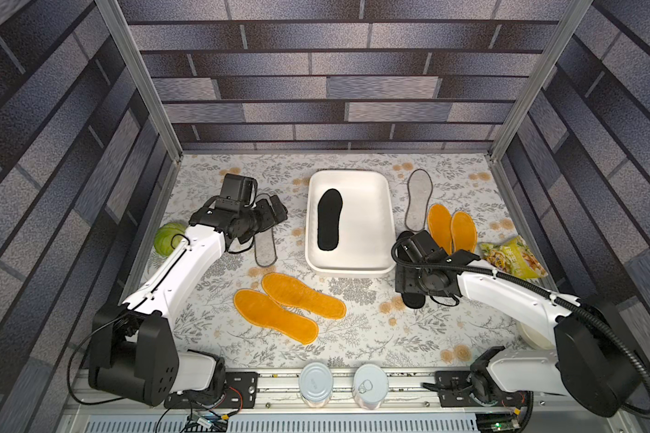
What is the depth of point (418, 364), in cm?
79.3
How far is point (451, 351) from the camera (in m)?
0.811
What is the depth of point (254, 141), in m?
1.238
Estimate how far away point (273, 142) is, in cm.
125.9
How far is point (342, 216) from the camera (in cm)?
105.8
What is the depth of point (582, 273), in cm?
86.4
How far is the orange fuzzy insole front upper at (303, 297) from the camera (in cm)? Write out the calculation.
Edges: (262, 281), (344, 313)
Real size: about 23.8 cm
Size in the image = sqrt((344 - 262)^2 + (313 - 281)^2) = 88 px
Focal length: about 330 px
Depth = focal length * real size / size in the image = 330 * 23.8 / 88 = 89.2 cm
